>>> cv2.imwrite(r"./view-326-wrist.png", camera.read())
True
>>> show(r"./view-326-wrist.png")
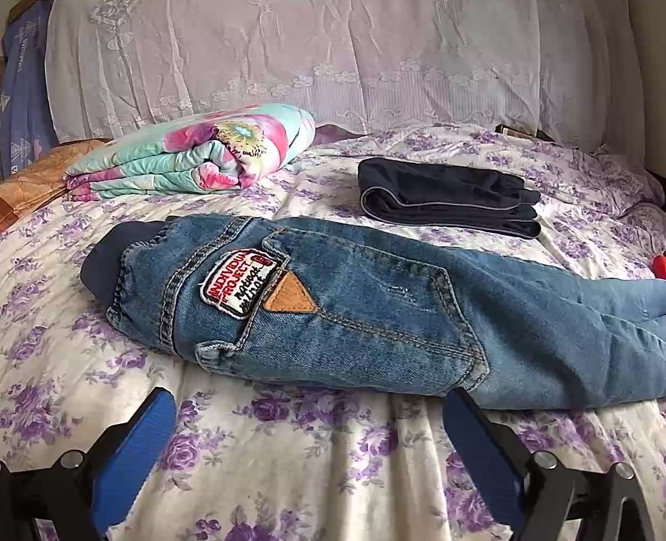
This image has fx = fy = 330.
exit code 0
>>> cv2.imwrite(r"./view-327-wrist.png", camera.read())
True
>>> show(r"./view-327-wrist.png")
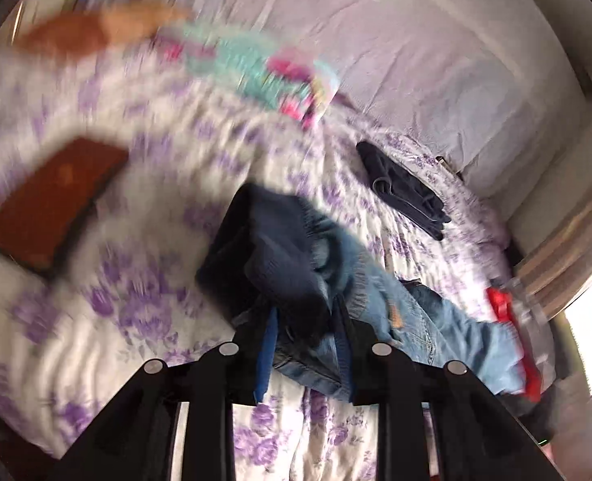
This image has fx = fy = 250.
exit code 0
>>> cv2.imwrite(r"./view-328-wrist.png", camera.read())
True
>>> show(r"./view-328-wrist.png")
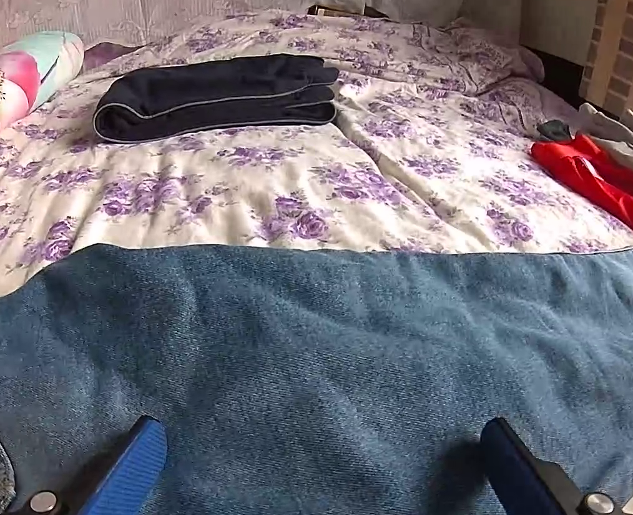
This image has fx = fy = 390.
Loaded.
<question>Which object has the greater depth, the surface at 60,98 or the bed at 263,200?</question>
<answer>The surface at 60,98, I'd say.</answer>
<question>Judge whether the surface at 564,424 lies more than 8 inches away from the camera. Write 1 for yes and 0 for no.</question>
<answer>0</answer>
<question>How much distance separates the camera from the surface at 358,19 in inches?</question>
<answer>It's roughly 26.6 inches from the lens.</answer>
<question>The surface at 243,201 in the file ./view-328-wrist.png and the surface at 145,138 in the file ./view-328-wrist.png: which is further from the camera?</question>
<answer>Probably the surface at 145,138 in the file ./view-328-wrist.png.</answer>
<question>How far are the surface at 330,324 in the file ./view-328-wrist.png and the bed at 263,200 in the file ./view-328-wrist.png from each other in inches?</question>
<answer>My estimate is 5.3 inches.</answer>
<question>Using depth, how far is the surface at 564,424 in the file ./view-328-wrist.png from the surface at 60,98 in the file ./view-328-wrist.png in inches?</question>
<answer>That's roughly 28.6 inches.</answer>
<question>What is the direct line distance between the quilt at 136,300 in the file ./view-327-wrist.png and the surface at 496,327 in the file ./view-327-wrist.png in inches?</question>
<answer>approx 20.7 inches</answer>
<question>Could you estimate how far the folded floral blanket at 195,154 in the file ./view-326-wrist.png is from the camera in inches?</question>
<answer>The camera is 18.0 inches from the folded floral blanket at 195,154 in the file ./view-326-wrist.png.</answer>
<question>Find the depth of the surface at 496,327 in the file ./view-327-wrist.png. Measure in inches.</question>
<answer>The depth is 13.0 inches.</answer>
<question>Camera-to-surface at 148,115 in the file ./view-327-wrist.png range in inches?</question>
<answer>Somewhere near 9.7 inches.</answer>
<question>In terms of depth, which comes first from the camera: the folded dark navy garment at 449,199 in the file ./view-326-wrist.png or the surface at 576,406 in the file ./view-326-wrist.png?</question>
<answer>The nearer one is the surface at 576,406 in the file ./view-326-wrist.png.</answer>
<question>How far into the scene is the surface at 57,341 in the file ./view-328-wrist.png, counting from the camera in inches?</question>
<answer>4.5 inches or so.</answer>
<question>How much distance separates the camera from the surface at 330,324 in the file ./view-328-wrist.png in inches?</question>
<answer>It's roughly 4.9 inches from the lens.</answer>
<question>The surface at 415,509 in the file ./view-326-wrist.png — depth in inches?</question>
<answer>The depth is 4.2 inches.</answer>
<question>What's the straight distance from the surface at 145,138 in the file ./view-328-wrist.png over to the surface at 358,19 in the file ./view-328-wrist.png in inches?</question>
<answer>~21.9 inches</answer>
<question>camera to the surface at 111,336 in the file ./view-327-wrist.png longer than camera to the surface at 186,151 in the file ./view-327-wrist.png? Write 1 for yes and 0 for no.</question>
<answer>0</answer>
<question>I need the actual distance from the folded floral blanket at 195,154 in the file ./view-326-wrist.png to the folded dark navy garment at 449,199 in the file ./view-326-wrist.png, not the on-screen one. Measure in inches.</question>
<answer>roughly 14.9 inches</answer>
